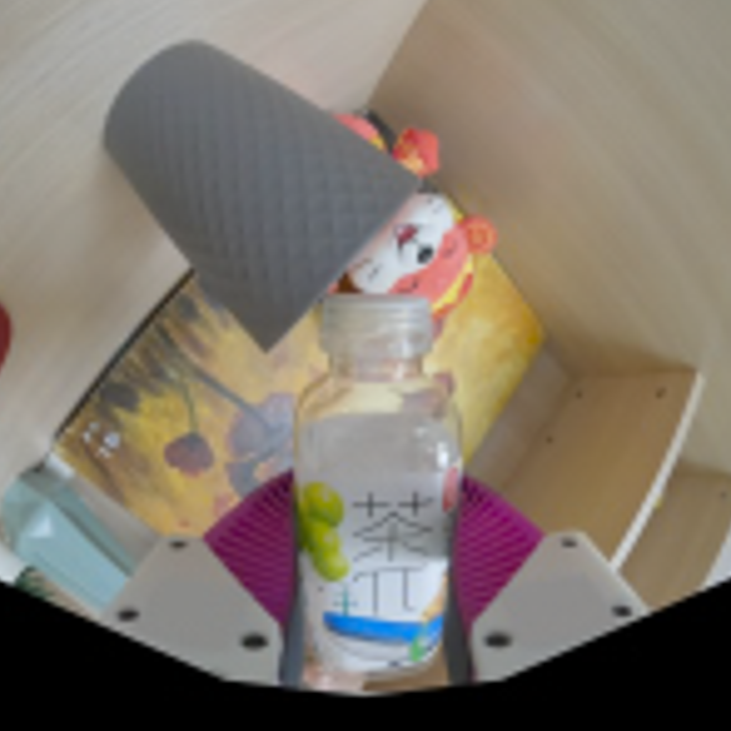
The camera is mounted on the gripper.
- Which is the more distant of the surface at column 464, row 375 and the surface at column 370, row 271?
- the surface at column 464, row 375
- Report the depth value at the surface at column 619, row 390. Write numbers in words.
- twenty-one inches
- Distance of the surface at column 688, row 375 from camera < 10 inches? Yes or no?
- no
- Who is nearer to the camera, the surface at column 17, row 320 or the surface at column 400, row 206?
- the surface at column 400, row 206
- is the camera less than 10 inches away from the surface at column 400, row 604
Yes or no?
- yes
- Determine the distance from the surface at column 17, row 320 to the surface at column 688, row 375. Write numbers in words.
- twenty-five inches
